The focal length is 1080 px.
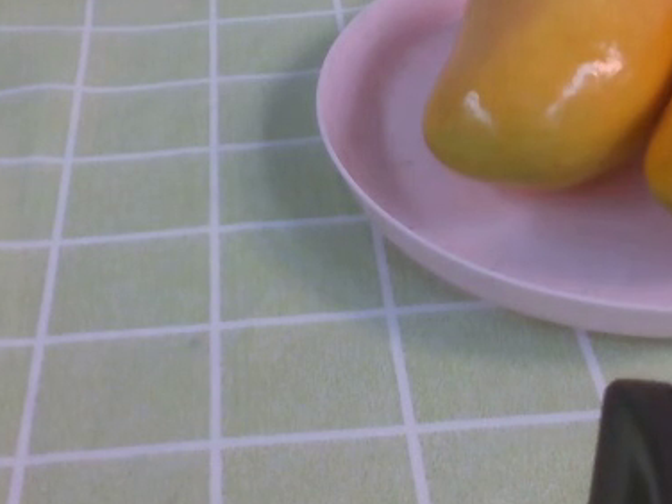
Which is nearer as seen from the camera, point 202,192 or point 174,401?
point 174,401

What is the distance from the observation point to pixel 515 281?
26.7cm

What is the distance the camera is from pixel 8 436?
0.865 feet

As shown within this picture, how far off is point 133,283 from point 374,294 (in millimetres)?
68

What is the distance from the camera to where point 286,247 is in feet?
1.017

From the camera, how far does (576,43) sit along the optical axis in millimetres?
290

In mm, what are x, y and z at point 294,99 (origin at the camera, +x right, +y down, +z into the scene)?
(-14, -52, 365)

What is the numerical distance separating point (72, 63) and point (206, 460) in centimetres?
18.8

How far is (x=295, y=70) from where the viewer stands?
37.8 centimetres

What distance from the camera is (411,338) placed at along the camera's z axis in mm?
282

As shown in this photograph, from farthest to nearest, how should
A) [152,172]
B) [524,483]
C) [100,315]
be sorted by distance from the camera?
[152,172]
[100,315]
[524,483]

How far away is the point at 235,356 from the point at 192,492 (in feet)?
0.138

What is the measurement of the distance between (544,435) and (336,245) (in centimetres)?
8.4

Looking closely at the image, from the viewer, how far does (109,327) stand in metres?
0.289

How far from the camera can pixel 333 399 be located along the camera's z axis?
0.268m

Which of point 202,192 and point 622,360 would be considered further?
point 202,192

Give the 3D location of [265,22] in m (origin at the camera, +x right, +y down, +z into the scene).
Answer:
(-0.026, -0.086, 0.402)

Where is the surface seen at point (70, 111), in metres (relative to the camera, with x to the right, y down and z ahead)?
(-0.091, -0.048, 0.365)

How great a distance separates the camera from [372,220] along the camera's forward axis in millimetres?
296

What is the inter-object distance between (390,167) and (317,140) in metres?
0.031

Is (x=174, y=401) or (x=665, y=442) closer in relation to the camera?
(x=665, y=442)

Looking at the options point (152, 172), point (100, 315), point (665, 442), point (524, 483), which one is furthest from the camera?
point (152, 172)
